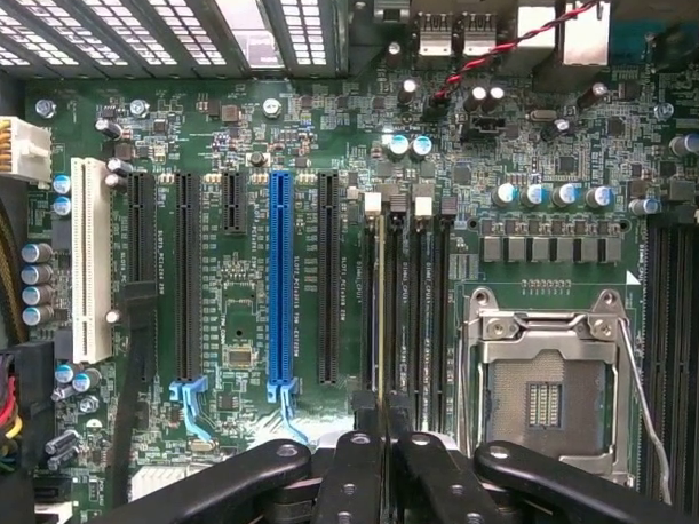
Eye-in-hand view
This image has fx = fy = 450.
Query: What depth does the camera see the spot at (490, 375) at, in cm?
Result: 20 cm
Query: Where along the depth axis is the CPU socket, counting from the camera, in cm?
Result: 20 cm
